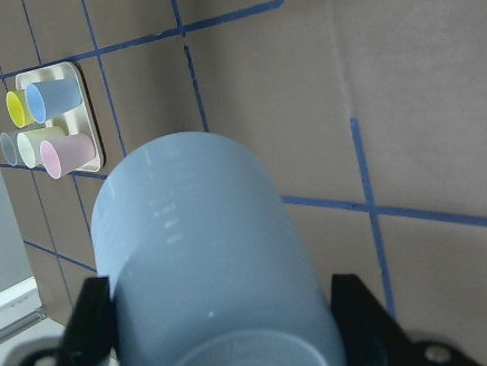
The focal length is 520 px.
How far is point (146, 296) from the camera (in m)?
0.128
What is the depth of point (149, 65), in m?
0.788
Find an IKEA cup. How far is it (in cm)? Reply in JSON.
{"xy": [50, 98], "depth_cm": 93.0}
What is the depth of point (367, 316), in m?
0.126
